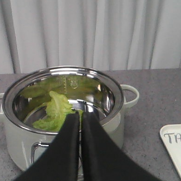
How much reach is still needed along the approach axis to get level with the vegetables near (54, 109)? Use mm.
336
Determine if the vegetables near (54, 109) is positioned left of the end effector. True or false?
True
